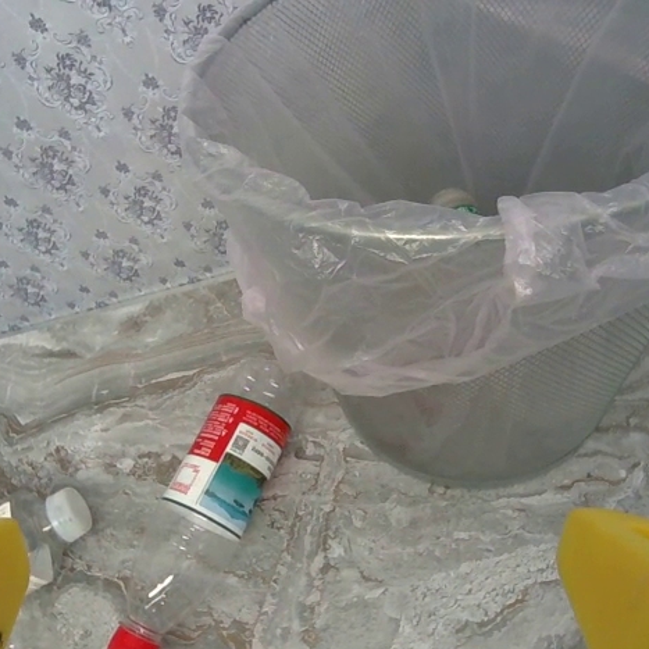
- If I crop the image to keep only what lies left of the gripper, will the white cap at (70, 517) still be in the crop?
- Yes.
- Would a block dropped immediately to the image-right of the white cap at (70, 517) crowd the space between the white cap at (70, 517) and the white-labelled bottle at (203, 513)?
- Yes.
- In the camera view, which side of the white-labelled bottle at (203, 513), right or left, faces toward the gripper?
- Right.
